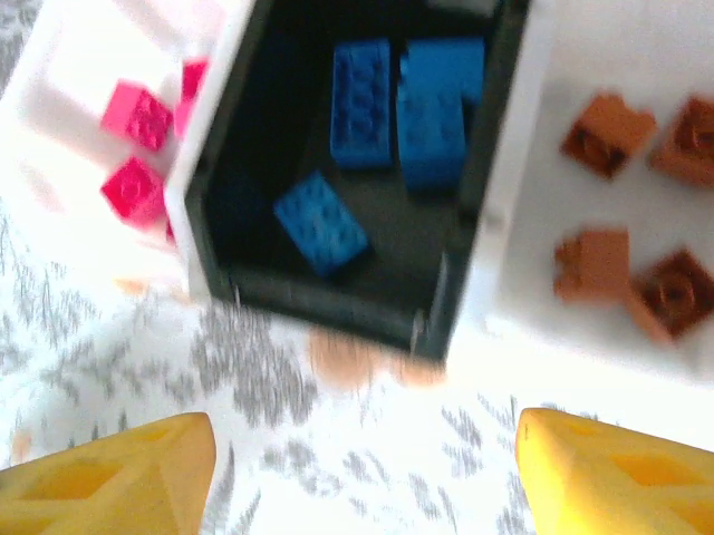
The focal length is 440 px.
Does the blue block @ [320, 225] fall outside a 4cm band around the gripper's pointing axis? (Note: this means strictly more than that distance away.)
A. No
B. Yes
A.
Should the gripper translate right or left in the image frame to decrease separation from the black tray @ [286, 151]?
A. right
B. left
B.
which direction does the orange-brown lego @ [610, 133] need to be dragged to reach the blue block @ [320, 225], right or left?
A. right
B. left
B.
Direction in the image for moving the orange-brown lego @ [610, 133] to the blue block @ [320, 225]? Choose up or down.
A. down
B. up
A.
